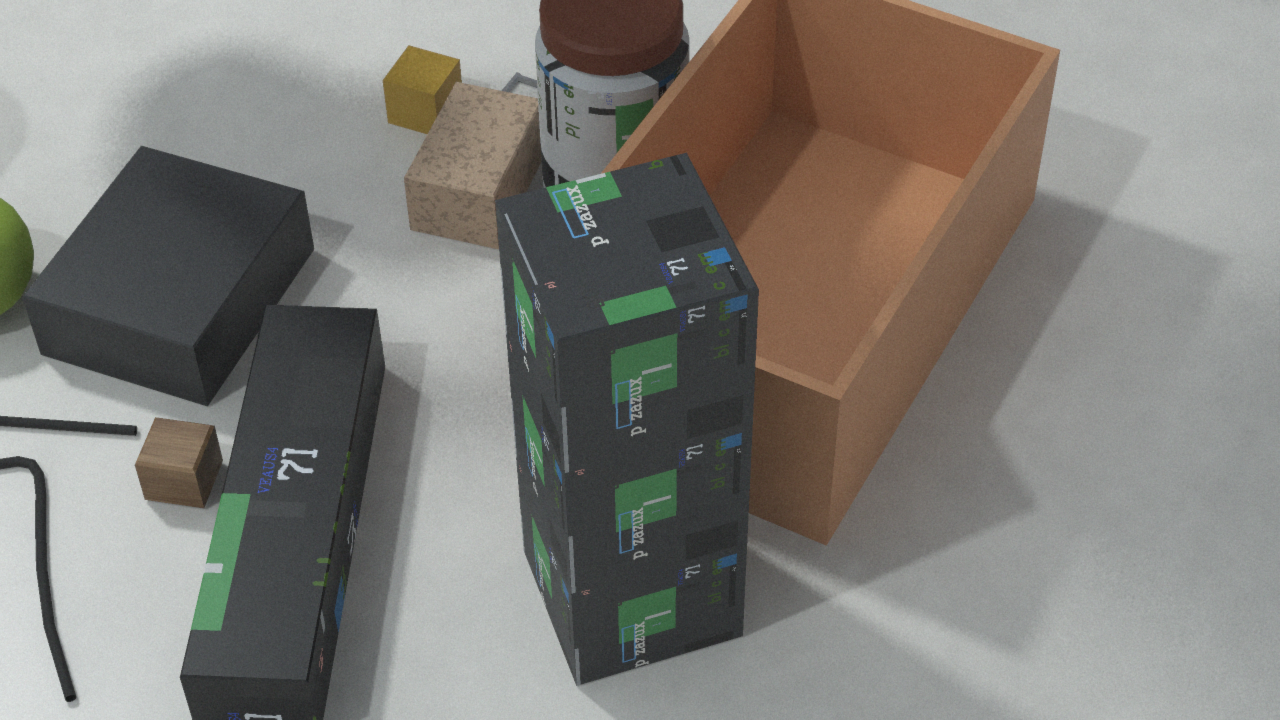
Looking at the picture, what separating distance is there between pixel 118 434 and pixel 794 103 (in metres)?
0.34

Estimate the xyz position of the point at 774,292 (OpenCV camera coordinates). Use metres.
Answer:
(0.058, -0.029, 0.949)

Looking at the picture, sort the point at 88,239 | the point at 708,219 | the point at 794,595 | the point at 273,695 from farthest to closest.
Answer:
the point at 88,239, the point at 794,595, the point at 273,695, the point at 708,219

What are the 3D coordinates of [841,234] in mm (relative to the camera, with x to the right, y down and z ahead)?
(89, -55, 972)

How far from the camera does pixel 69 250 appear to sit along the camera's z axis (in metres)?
0.92

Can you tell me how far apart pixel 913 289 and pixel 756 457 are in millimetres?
88

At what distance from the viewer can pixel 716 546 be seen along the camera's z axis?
785 mm

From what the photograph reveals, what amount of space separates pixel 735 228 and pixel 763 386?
17.5 centimetres

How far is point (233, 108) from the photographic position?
1.03m

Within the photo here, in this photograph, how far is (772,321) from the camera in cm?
93.8

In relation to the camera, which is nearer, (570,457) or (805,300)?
(570,457)

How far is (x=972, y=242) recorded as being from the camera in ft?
2.97

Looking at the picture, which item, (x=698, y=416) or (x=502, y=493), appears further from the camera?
(x=502, y=493)

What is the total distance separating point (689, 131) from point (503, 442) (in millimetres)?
156

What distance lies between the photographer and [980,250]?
924 mm

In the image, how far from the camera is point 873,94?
0.99 metres

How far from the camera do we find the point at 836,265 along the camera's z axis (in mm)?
960
